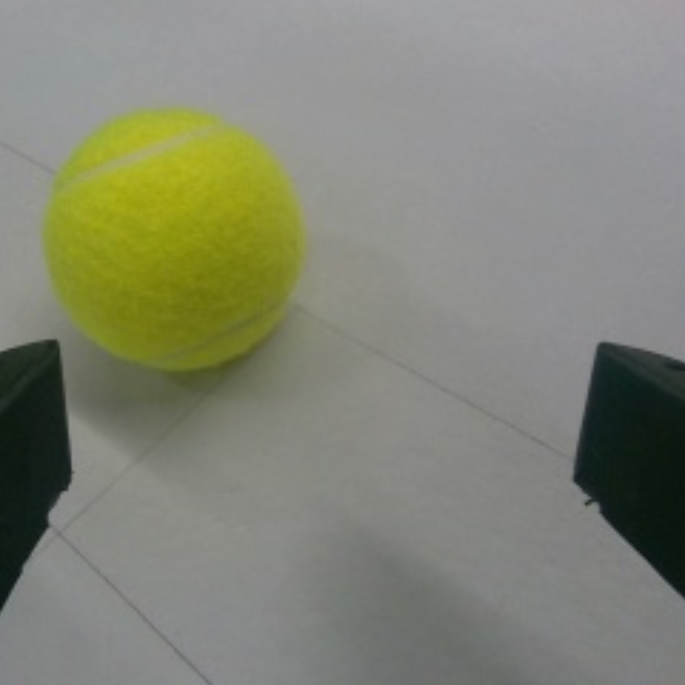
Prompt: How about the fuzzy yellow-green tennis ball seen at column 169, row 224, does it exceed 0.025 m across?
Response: Yes.

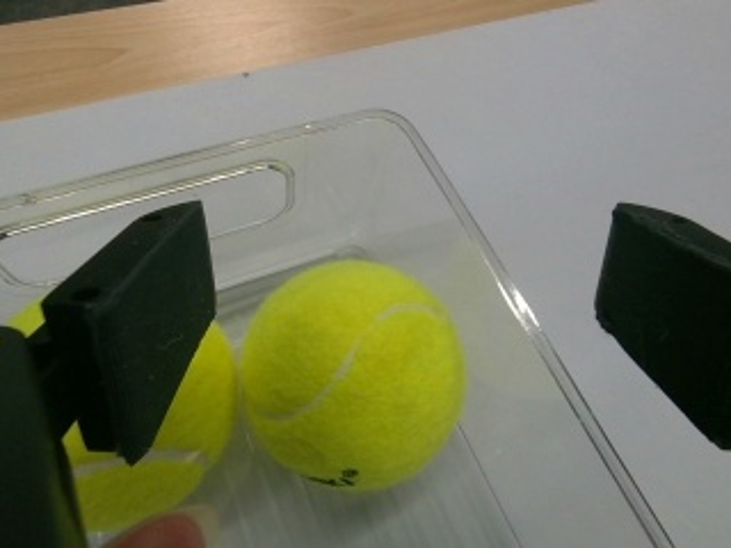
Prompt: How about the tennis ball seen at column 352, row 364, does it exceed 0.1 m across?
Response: No.

